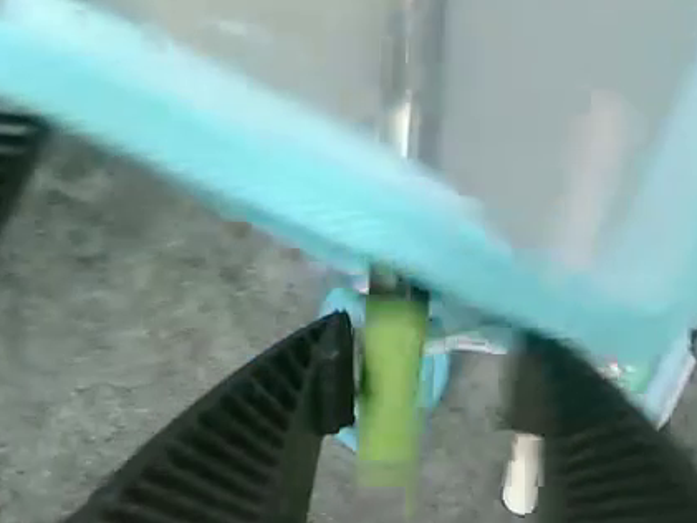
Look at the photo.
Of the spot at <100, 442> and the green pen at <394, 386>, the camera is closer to the green pen at <394, 386>.
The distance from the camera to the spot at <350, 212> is 12.3 centimetres.
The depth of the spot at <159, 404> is 25.8 centimetres.
